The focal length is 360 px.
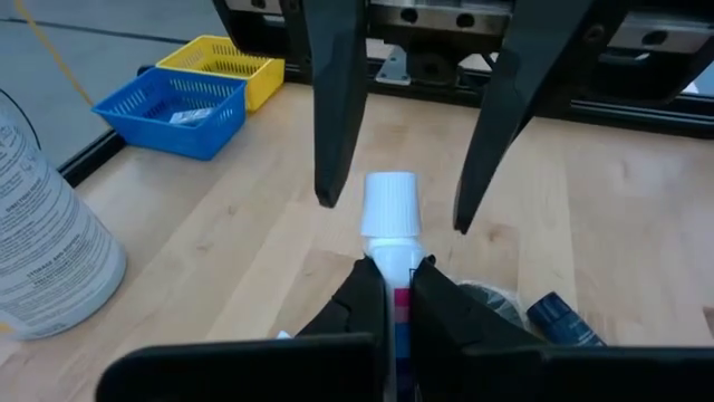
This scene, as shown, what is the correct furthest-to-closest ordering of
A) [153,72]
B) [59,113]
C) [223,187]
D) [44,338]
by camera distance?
[59,113]
[153,72]
[223,187]
[44,338]

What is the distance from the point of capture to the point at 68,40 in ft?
9.702

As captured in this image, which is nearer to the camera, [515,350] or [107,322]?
[515,350]

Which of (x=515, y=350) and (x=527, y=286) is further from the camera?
(x=527, y=286)

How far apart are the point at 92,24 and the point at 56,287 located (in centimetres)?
403.1

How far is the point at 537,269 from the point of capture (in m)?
0.323

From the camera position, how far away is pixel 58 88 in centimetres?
240.0

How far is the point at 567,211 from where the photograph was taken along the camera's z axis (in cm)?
37.0

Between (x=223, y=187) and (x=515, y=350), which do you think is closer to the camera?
(x=515, y=350)

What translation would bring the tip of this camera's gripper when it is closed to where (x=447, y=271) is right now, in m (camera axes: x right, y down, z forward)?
(0.069, 0.041, 0.216)

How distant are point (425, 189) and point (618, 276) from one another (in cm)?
19.4

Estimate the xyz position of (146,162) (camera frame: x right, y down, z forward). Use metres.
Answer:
(-0.268, -0.053, 0.451)

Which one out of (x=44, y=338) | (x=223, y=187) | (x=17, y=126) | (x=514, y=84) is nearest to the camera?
(x=514, y=84)

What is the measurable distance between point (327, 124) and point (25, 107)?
9.937 ft

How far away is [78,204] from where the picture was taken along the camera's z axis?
0.943 feet

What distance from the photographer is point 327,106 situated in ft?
0.359

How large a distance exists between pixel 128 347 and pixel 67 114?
8.380 ft

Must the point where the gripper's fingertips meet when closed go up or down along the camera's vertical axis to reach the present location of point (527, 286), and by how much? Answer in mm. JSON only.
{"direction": "down", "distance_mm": 52}

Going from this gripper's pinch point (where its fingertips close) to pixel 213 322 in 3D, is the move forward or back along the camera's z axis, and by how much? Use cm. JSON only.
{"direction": "forward", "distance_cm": 19.1}

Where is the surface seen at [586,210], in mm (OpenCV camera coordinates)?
(234, 6, 370)

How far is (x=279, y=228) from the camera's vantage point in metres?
0.368

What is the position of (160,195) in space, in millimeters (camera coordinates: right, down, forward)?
(-227, -10, 408)

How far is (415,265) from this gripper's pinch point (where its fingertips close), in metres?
0.016

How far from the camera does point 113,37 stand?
3.001 metres

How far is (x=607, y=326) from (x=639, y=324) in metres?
0.026

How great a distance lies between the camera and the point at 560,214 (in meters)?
0.368

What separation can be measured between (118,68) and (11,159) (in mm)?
2976
